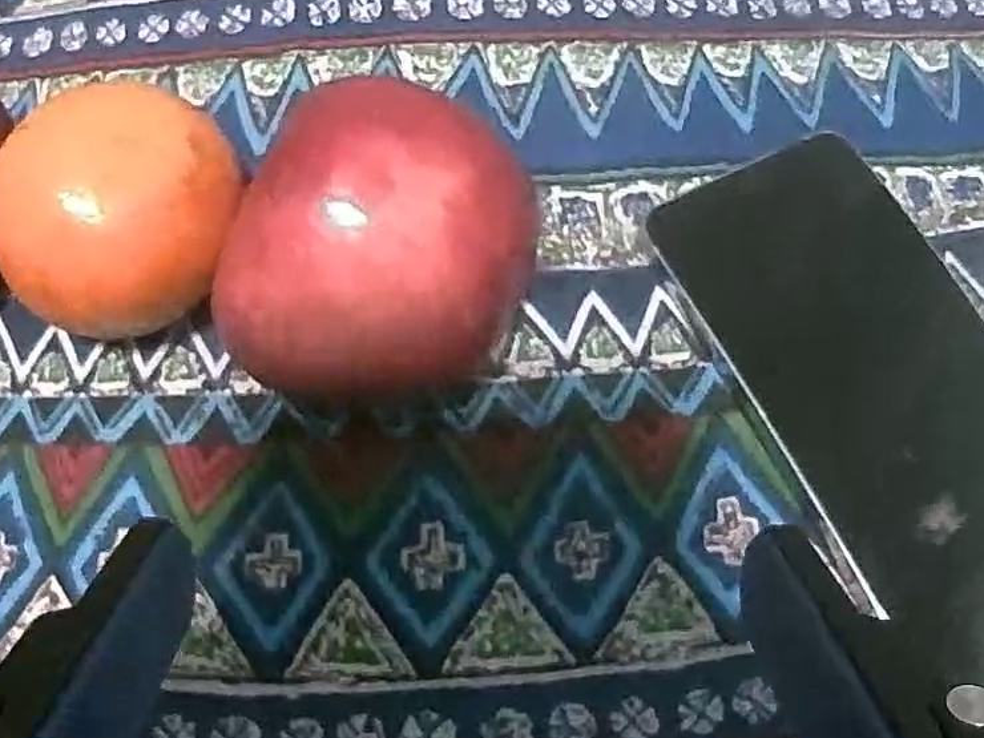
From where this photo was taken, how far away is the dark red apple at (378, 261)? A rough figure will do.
15 centimeters

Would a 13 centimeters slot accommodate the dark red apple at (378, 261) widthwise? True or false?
True

